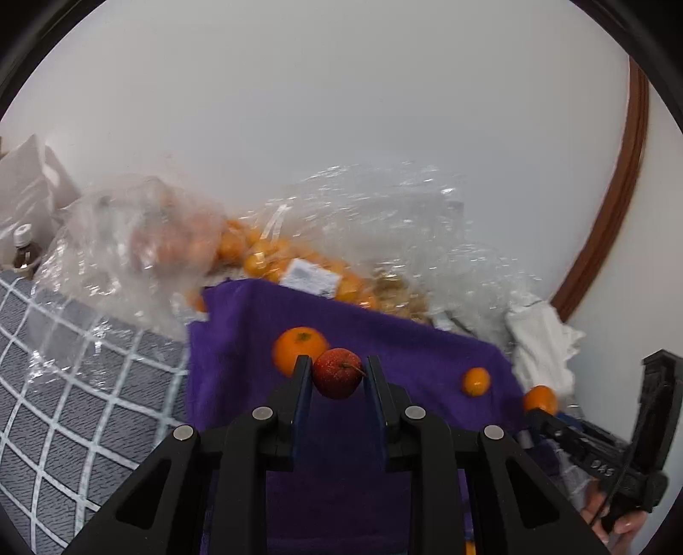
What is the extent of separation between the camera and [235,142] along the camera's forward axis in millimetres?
281

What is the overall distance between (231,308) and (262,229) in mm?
133

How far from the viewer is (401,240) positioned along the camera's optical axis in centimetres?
34.9

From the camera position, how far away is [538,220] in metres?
0.397

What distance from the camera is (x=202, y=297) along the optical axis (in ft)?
0.679

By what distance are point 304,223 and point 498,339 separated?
0.368 meters

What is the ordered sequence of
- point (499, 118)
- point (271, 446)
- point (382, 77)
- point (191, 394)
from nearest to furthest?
1. point (271, 446)
2. point (191, 394)
3. point (382, 77)
4. point (499, 118)

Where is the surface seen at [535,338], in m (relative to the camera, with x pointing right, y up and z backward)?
(0.318, -0.068, -0.329)

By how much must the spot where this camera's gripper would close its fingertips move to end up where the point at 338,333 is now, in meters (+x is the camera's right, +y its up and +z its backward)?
(0.001, 0.000, -0.117)

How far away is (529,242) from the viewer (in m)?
0.425

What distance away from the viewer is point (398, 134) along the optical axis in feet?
0.985

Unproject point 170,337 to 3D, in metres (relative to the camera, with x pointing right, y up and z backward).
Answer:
(-0.131, -0.032, -0.175)

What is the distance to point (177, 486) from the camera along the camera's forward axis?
0.139 ft

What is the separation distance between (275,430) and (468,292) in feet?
1.267

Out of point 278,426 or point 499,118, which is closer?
point 278,426

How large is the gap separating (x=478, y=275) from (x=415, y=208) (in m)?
0.149

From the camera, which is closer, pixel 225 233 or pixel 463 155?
pixel 225 233

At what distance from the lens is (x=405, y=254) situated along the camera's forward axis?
1.162ft

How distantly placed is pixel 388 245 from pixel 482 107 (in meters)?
0.274

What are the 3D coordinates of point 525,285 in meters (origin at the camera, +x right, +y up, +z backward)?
(0.429, 0.024, -0.489)

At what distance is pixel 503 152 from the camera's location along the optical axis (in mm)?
318

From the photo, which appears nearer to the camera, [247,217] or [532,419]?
[532,419]

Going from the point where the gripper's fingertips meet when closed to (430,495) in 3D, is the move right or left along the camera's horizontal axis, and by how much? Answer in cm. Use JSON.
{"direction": "right", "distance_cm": 2.2}

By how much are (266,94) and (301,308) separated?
0.891 feet

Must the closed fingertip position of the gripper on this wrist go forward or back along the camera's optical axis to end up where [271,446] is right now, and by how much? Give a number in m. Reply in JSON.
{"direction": "back", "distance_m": 0.063}

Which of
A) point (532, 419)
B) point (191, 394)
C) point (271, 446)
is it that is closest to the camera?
point (271, 446)

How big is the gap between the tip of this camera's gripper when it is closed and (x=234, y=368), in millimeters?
73
